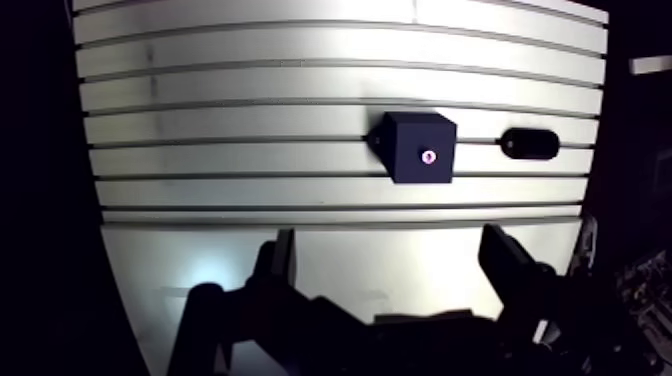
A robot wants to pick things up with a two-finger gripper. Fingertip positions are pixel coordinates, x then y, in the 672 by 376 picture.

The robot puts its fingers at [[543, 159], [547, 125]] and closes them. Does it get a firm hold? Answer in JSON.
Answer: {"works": true}

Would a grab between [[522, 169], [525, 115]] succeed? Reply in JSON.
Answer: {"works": true}

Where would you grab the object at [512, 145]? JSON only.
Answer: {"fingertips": [[527, 161], [532, 124]]}

